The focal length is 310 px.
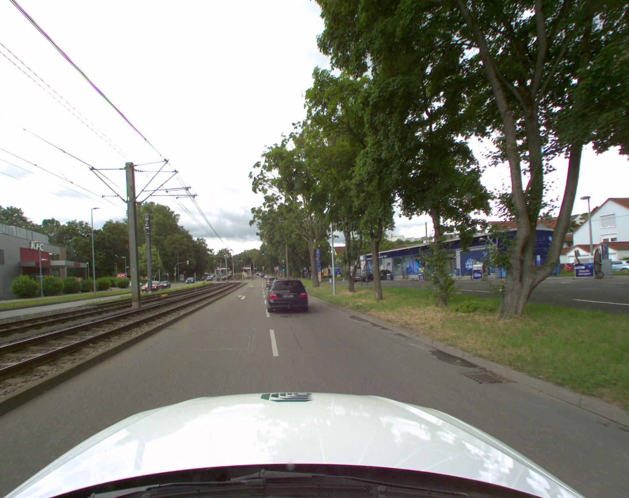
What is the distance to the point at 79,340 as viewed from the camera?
7159mm

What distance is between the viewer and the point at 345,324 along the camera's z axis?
379 inches

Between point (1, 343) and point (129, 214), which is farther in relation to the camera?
point (129, 214)

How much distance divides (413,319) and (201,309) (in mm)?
10128

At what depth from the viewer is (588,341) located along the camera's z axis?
515cm

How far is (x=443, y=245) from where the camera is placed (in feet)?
34.4

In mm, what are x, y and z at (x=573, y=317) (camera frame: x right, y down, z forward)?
(5334, 1442, 7013)

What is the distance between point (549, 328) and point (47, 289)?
43.6 metres

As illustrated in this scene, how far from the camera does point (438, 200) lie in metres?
10.3

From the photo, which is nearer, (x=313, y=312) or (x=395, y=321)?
(x=395, y=321)

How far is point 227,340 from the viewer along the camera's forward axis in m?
7.24

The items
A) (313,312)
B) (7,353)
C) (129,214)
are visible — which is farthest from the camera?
(129,214)

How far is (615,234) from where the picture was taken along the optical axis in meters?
48.9

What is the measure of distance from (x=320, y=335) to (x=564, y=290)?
1160 cm

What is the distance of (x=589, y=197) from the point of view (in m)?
21.4

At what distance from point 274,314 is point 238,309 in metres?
2.96

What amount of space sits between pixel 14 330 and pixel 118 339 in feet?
15.4

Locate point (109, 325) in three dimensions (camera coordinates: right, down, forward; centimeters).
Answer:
(-693, 253, 964)

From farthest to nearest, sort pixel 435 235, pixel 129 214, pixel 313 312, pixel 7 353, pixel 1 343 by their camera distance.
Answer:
pixel 129 214 > pixel 313 312 > pixel 435 235 > pixel 1 343 > pixel 7 353

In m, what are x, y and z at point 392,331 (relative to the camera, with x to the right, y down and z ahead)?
(2.02, 2.19, 8.37)

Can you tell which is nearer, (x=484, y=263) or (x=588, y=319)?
(x=588, y=319)

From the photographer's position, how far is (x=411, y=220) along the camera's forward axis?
53.6 ft

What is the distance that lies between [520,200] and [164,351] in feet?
26.7
